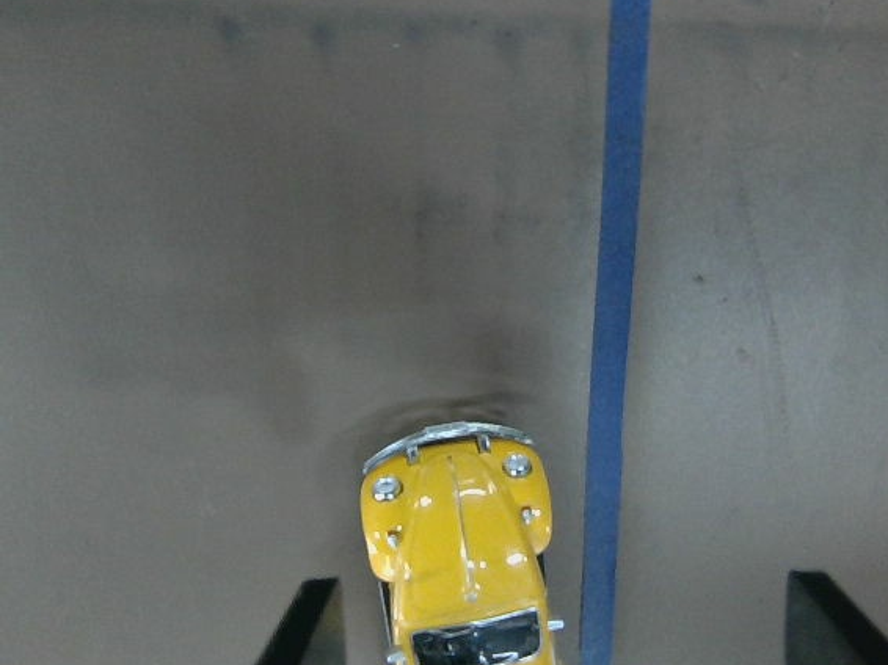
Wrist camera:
Operator here: in the gripper camera, should I jog up or down to aim at the car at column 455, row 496?
up
Which way is the car, left or right of the gripper jaws?
left
Give the along-axis distance from the fingertip plane to the car.
about 2 centimeters
